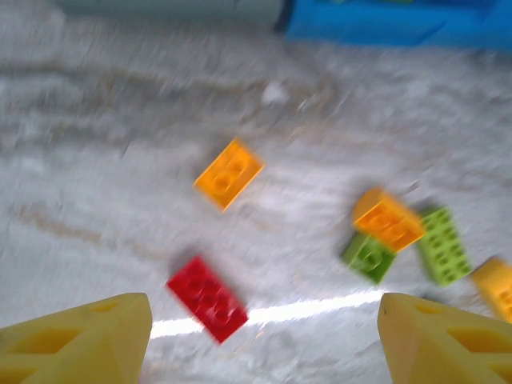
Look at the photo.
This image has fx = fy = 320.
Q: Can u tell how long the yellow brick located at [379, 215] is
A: Looks like 0.054 m.
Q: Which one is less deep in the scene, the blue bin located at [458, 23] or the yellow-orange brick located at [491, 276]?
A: The blue bin is nearer.
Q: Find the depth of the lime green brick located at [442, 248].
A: 0.267 m or so.
